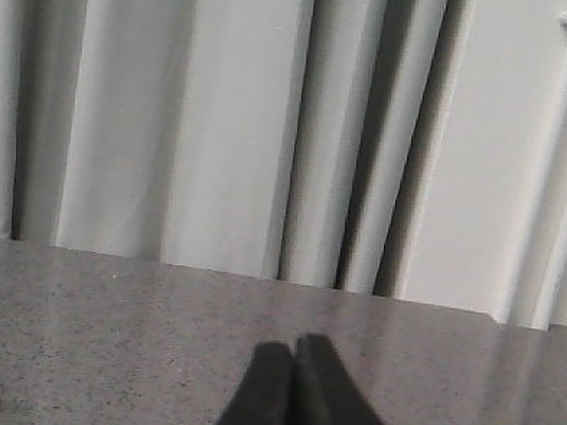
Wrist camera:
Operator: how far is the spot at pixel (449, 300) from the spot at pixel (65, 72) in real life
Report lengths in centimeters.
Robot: 49.6 centimeters
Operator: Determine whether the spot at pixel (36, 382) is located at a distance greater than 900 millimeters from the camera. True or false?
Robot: False
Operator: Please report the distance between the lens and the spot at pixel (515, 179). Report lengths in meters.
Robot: 0.786 meters
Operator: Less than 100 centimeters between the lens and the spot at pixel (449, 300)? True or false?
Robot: True
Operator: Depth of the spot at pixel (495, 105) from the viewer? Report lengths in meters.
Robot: 0.764 meters
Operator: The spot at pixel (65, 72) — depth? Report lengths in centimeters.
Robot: 75.1 centimeters
